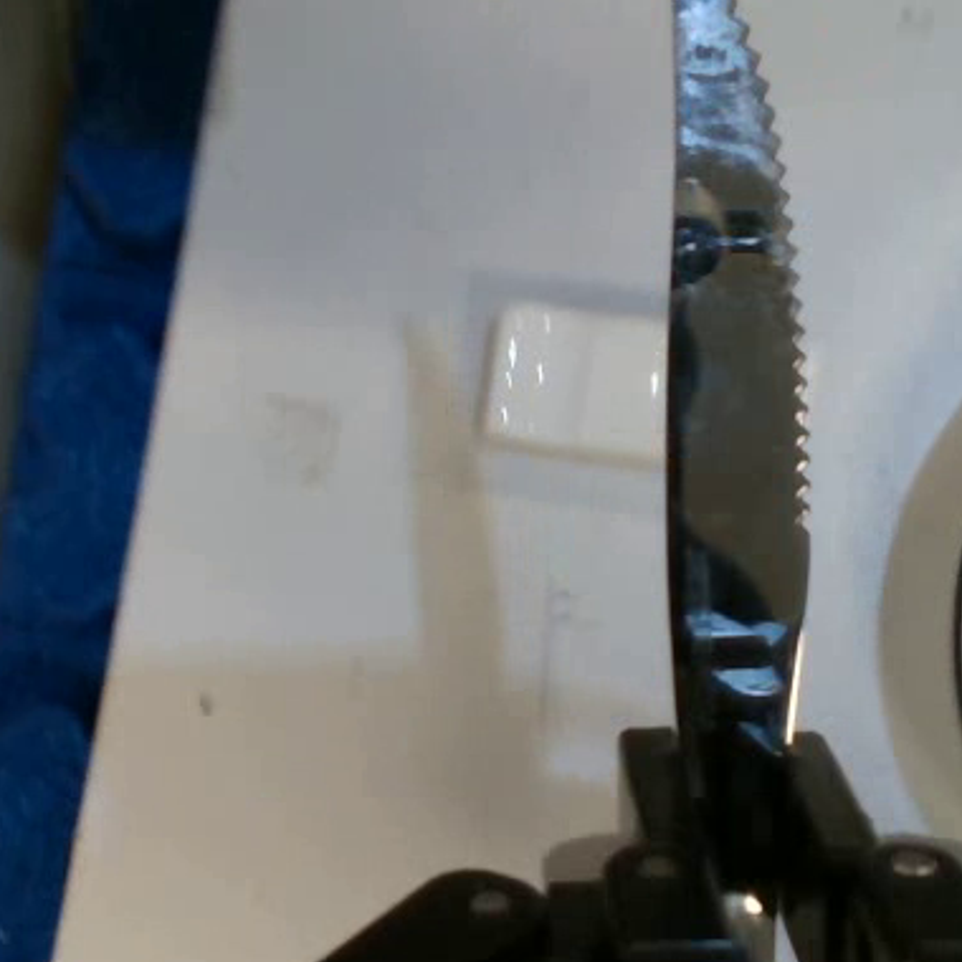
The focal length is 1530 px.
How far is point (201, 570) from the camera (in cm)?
37.8
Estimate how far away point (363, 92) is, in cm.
37.2
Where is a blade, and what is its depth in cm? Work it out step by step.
Location: (737, 540)
Endpoints: (737, 18), (737, 862)
Size in pixels = 862 - 18 = 844 px
True size: about 9.4 cm
Depth = focal length * true size / size in pixels = 1530 * 9.4 / 844 = 17.0 cm
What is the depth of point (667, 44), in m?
0.361
